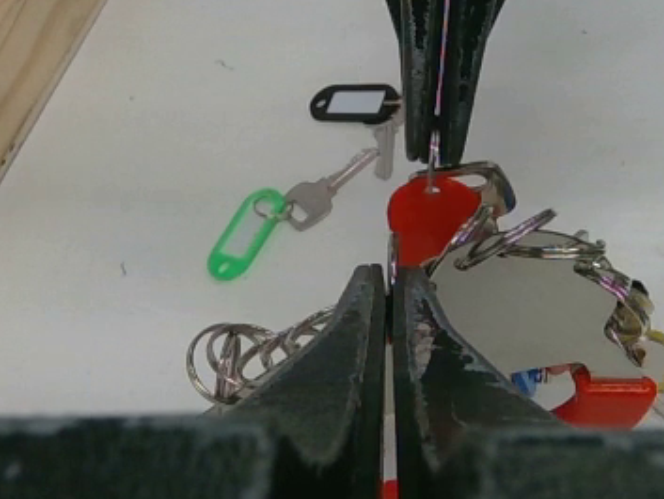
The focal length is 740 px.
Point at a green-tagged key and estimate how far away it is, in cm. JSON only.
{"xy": [260, 213], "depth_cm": 33.3}
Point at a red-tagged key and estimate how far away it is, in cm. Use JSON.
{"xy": [422, 215], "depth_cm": 16.0}
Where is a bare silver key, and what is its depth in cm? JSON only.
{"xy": [309, 200], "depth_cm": 33.1}
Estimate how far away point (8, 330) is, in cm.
33.3
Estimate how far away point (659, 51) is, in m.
0.330
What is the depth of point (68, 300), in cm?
33.4
